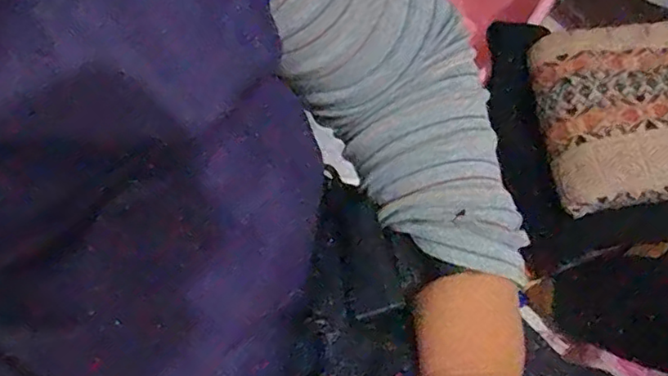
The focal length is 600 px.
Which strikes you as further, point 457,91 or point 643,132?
point 643,132

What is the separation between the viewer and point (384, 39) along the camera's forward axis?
321mm

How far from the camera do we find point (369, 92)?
344 millimetres

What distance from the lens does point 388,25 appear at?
318mm

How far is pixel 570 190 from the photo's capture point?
678 millimetres

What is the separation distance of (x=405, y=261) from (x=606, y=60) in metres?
0.508

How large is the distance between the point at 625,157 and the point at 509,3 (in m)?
0.453

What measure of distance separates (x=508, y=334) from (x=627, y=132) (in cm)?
42.9

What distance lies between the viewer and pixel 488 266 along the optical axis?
1.051 ft

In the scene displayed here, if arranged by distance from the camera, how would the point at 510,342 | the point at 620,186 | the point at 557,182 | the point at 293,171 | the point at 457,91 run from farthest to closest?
the point at 557,182, the point at 620,186, the point at 457,91, the point at 510,342, the point at 293,171

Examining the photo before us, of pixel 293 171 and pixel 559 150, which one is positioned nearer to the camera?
pixel 293 171

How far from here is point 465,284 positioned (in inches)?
12.75

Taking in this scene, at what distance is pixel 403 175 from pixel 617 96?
17.39 inches

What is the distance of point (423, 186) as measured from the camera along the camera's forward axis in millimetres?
338

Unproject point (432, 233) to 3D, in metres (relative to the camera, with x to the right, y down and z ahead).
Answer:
(0.055, 0.025, 0.327)

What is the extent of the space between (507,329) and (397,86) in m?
0.151

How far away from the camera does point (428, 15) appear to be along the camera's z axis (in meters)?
0.341

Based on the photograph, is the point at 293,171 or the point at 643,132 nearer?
the point at 293,171

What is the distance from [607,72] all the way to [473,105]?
1.348 feet

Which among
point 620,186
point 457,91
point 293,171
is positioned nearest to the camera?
point 293,171

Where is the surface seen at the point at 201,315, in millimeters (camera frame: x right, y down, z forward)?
(-52, 52, 256)

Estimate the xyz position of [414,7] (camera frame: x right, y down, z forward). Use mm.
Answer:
(45, -98, 330)

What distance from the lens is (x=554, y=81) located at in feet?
2.315
